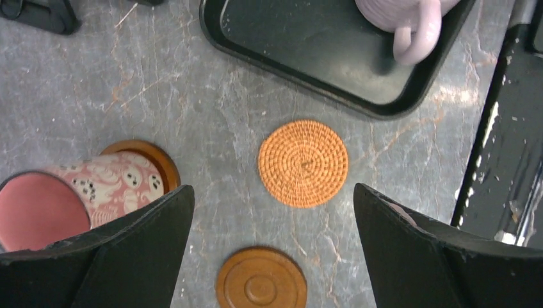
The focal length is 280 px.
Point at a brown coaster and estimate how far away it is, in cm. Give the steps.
Pixel: (302, 155)
Opposite edges: (264, 184), (343, 144)
Apparent span = sqrt((343 - 264)**2 + (184 - 144)**2) = 89 px
True span ~ 9.8 cm
Distance from the camera = focal length * true span / apparent span = 280 * 9.8 / 89 = 30.8 cm
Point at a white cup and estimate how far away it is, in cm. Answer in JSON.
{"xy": [402, 17], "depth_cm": 24.1}
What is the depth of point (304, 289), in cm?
32.1
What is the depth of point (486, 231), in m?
0.30
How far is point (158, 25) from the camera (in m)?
0.31
